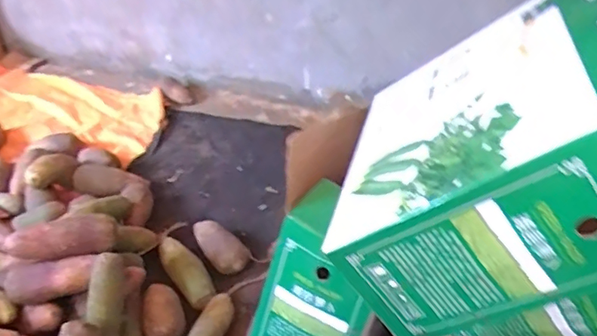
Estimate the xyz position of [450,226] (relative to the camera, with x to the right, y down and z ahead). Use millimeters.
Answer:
(126, 49, 439)

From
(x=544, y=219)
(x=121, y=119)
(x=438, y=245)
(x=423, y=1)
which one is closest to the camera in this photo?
(x=544, y=219)

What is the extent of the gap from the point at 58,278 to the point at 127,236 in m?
0.145

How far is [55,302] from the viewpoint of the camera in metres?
0.892

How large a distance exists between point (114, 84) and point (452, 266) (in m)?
1.372

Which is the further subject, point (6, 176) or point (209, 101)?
point (209, 101)

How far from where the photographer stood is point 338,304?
2.060ft

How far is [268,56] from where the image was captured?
4.749 feet

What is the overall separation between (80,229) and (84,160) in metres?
0.398

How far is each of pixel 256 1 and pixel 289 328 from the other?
2.990ft

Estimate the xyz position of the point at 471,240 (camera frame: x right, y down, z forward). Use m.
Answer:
(0.143, 0.060, 0.437)

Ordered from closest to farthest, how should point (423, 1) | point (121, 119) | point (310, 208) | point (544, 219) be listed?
point (544, 219)
point (310, 208)
point (423, 1)
point (121, 119)

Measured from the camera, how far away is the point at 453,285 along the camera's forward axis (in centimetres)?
46.5

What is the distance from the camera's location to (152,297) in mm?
932

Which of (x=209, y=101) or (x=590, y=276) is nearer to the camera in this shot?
(x=590, y=276)

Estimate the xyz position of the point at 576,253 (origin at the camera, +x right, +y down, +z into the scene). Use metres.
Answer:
(0.214, 0.065, 0.404)

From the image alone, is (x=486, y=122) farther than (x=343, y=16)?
No

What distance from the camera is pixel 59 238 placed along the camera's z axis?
85.9 centimetres

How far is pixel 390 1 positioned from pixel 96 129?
0.807 m

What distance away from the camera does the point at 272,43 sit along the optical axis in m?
1.415

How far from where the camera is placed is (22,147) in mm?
1273

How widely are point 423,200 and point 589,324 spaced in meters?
0.222

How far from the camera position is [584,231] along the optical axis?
1.295ft
